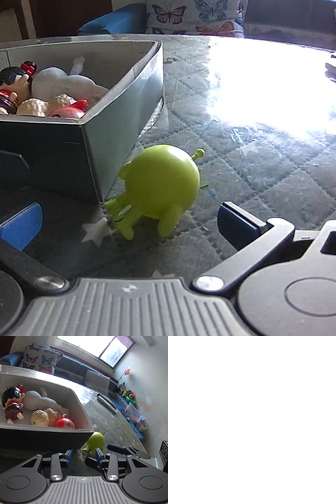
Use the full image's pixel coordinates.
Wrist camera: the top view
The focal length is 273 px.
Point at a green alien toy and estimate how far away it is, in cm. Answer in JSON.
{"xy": [160, 187], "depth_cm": 15.9}
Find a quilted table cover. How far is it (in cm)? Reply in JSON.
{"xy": [293, 178], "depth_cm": 19.7}
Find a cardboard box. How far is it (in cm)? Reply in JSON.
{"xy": [56, 141], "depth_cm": 17.3}
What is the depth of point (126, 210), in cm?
17.1
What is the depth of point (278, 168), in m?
0.209
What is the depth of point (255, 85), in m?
0.337
